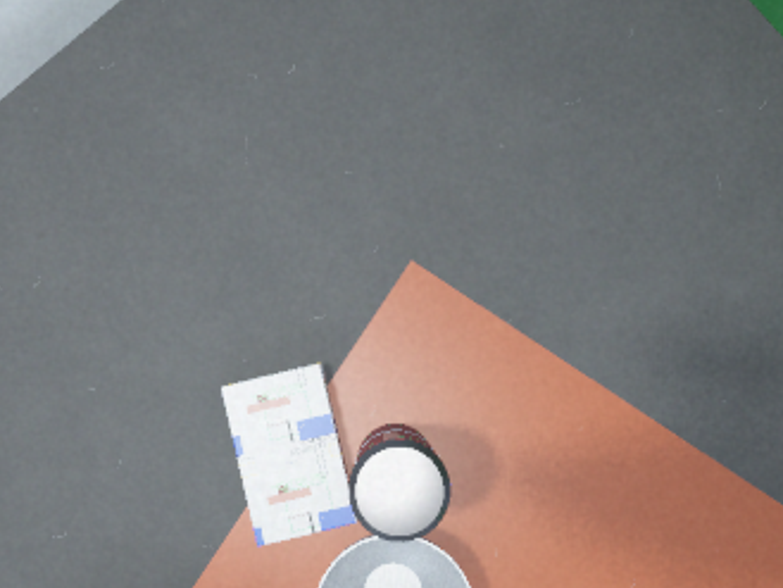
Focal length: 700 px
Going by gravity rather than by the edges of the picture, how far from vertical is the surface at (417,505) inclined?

~90°

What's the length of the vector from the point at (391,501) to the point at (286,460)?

~13.2 cm

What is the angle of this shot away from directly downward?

~7°

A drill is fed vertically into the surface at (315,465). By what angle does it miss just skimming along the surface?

~90°

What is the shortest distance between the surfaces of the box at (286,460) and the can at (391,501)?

~0.7 cm

